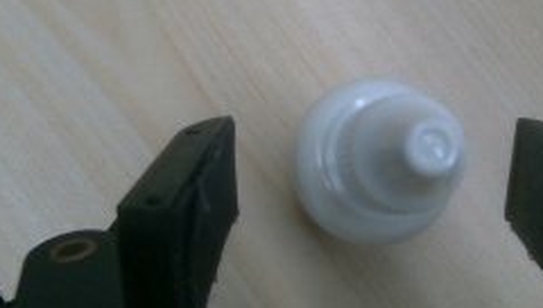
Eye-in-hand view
| the spot at pixel (x=324, y=89) distance to camera (cm) | 14 |
| est. distance the spot at pixel (x=324, y=89) to the spot at pixel (x=225, y=46) (cm) | 3 |
| the spot at pixel (x=114, y=73) depth (cm) | 14 |
| the spot at pixel (x=211, y=225) depth (from camera) (cm) | 8 |
| sensor-to-spot at pixel (x=478, y=139) distance (cm) | 13 |
| the spot at pixel (x=26, y=245) observed depth (cm) | 14 |
| the spot at pixel (x=225, y=46) depth value (cm) | 14 |
